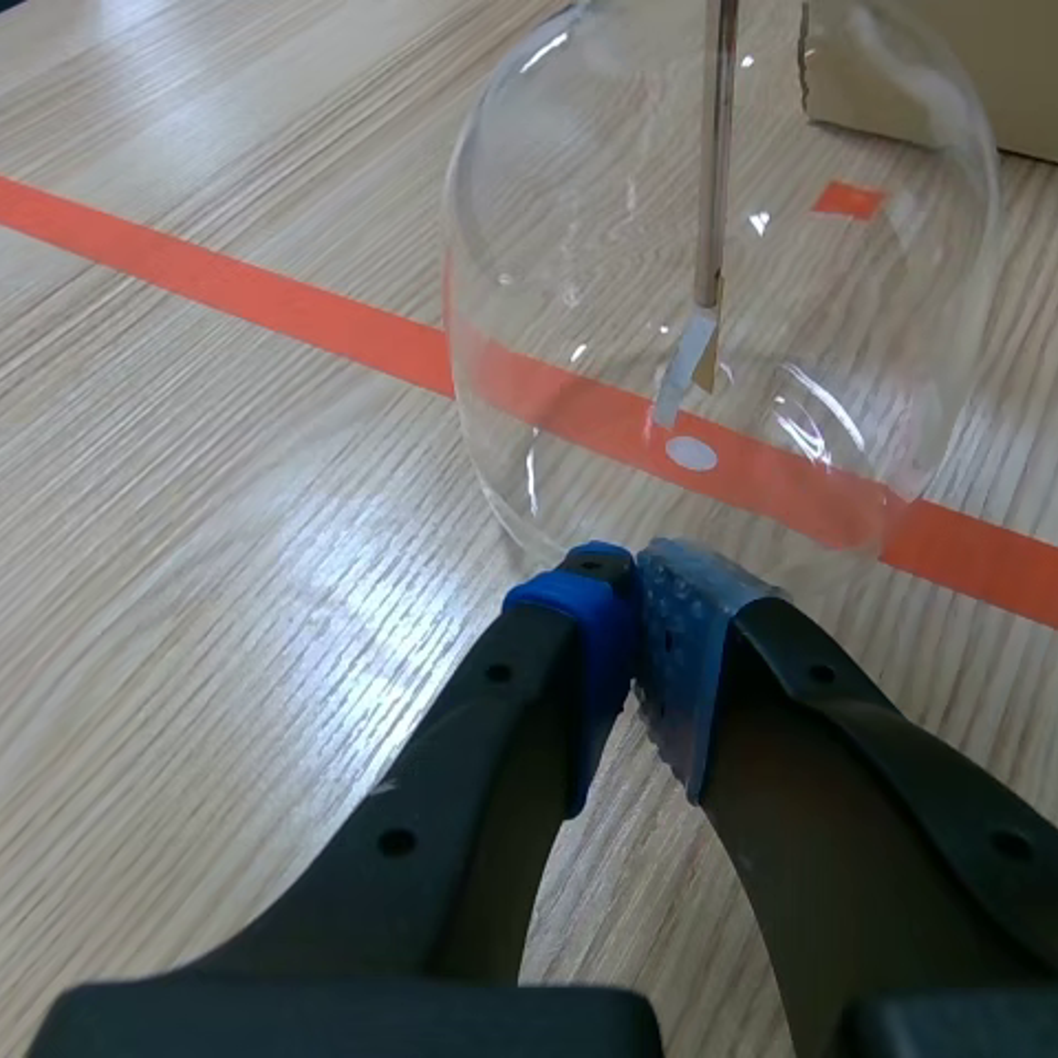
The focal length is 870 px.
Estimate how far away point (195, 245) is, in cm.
25.9
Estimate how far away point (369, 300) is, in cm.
23.8
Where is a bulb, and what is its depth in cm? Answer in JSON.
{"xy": [787, 441], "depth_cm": 19.4}
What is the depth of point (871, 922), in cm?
9.1
